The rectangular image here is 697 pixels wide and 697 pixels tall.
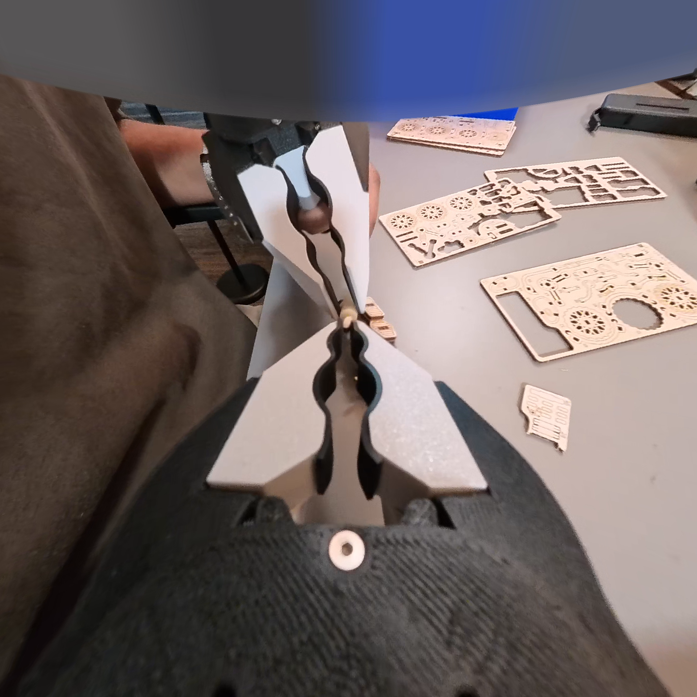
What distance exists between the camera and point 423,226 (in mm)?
312

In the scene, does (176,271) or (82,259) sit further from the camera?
(176,271)

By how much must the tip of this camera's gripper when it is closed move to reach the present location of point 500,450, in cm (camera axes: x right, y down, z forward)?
(3.7, 3.9, -8.1)

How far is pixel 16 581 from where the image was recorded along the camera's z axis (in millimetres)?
107

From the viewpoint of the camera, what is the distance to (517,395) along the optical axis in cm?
20.4

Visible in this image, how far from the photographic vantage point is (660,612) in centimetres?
13.9

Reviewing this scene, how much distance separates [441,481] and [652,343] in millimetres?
259

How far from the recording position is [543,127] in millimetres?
422

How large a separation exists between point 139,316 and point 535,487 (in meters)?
0.246

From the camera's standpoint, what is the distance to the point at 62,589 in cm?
13.9

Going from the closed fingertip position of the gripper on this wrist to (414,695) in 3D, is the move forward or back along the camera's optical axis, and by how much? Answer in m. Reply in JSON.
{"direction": "back", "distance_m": 0.116}

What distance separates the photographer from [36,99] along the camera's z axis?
0.526ft

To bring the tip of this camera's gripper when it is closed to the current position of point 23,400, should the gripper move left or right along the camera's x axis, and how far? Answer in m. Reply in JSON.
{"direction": "left", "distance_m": 0.146}

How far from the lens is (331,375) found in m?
0.105

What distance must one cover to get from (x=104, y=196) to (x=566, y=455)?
0.354 metres

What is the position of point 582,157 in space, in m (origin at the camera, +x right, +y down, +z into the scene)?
(0.297, -0.243, 0.371)

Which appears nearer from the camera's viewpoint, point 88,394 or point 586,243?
point 88,394

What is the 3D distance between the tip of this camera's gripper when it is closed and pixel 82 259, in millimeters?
158

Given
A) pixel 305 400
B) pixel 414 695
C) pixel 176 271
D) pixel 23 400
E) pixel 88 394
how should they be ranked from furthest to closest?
pixel 176 271
pixel 88 394
pixel 23 400
pixel 305 400
pixel 414 695

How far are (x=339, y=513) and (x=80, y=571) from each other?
0.434ft

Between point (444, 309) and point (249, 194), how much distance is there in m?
0.172

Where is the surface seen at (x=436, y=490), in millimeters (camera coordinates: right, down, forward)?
(19, 31, 63)

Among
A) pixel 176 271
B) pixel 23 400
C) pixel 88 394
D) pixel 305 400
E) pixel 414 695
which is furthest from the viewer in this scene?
pixel 176 271

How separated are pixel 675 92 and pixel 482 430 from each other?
0.738m

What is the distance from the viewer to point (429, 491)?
0.207 ft

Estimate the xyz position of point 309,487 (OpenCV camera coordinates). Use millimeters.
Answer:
(-10, 34, 71)

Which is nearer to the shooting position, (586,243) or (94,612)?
(94,612)
